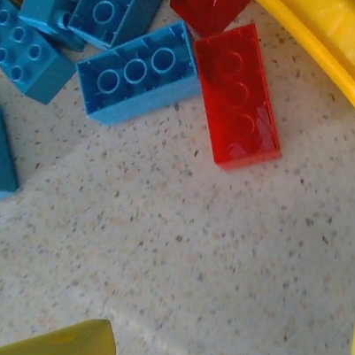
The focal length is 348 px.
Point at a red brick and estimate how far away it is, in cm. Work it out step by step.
Position in the image: (237, 94)
Edge pixels: (204, 103), (267, 90)
Apparent size = sqrt((267 - 204)**2 + (103 - 90)**2) = 64 px
Actual size ~ 3.1 cm
Distance from the camera = focal length * actual size / apparent size = 348 * 3.1 / 64 = 16.9 cm
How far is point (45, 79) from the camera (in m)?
0.201
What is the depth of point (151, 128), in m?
0.200
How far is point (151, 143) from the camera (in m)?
0.199
